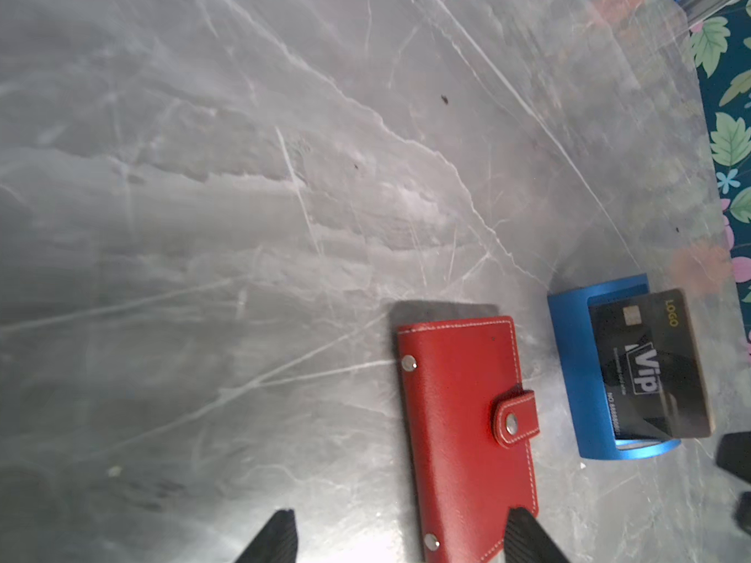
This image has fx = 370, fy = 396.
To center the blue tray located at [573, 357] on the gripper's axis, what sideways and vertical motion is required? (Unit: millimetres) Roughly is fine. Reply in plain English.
You'd move 112mm right and 44mm down.
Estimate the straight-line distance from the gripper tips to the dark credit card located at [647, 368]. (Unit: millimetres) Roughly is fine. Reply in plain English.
Looks like 207mm.
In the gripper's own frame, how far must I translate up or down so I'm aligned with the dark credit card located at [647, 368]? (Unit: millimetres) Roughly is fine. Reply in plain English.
Move 43mm down.
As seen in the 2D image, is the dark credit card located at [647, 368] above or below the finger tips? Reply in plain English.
The dark credit card located at [647, 368] appears above the finger tips in the 2D image.
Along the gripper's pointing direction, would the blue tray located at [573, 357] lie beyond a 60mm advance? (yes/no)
yes
